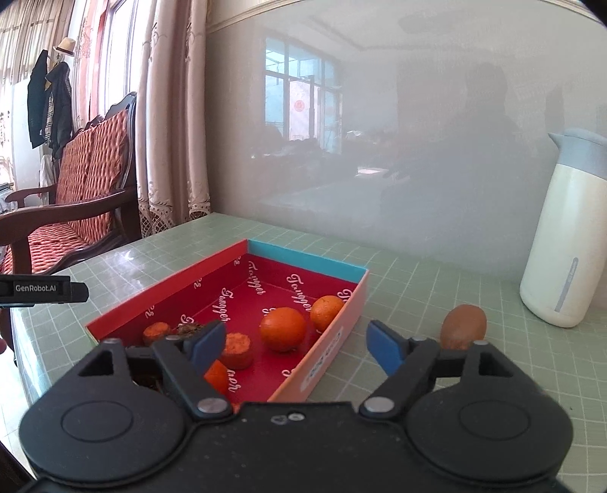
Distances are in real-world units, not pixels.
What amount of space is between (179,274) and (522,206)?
492mm

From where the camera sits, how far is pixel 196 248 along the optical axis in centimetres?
46.7

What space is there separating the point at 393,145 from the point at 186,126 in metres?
0.491

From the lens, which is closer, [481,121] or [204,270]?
[204,270]

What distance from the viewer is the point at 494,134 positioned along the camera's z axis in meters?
0.331

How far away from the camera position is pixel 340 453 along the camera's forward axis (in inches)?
1.69

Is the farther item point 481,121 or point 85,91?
point 85,91

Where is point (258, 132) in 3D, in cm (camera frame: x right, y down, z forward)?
(-8.7, -27.9, 58.6)

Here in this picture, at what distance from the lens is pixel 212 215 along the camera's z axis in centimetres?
65.0

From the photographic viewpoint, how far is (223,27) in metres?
0.538

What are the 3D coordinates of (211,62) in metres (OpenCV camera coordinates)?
(-0.232, -0.523, 0.597)

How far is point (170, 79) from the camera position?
1.788 feet

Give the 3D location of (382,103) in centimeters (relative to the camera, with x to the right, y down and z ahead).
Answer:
(14.6, -26.6, 42.1)

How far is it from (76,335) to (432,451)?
34.6 centimetres

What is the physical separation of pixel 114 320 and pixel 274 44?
0.604 m

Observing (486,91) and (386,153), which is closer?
(486,91)

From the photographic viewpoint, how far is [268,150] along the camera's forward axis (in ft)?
1.930

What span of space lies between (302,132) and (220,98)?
0.272m

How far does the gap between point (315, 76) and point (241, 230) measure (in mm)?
344

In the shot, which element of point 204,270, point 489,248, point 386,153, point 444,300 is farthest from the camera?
point 386,153

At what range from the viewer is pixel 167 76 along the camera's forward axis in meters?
0.533

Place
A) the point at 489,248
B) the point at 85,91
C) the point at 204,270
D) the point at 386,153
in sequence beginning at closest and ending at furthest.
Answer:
the point at 204,270 < the point at 489,248 < the point at 386,153 < the point at 85,91

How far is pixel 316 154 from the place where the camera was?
527mm
